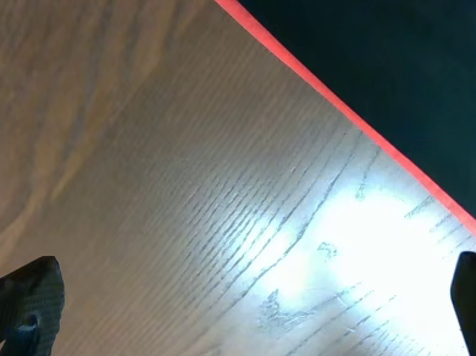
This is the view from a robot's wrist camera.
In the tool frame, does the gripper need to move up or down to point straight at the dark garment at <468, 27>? Up.
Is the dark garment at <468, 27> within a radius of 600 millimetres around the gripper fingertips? Yep.
